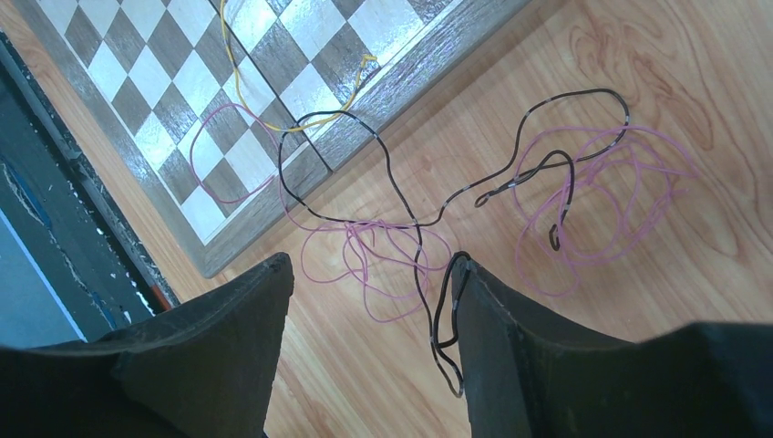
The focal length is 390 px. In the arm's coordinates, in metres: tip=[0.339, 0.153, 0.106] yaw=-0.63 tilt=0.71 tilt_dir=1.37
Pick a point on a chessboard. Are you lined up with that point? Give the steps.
Chessboard: at (135, 49)
Going straight down, the gripper lands at: (428, 211)
Offset right in the picture ≈ -0.199 m
Offset up in the picture ≈ 0.101 m
Picture right, in the arm's axes = (cos(yaw), sin(yaw)) = (cos(-0.63), sin(-0.63)) = (0.808, -0.589)
Picture up, in the arm's axes = (-sin(yaw), cos(yaw)) = (0.589, 0.808)
Move = offset right × picture right + offset up × picture up = -0.199 × (0.808, -0.589) + 0.101 × (0.589, 0.808) = (-0.101, 0.199) m
Target = tip + move = (0.339, 0.153) + (-0.101, 0.199) = (0.238, 0.352) m
Distance to move = √((-0.101)² + 0.199²) = 0.223 m
Lined up (within 0.02 m)? 0.223 ≥ 0.02, so no
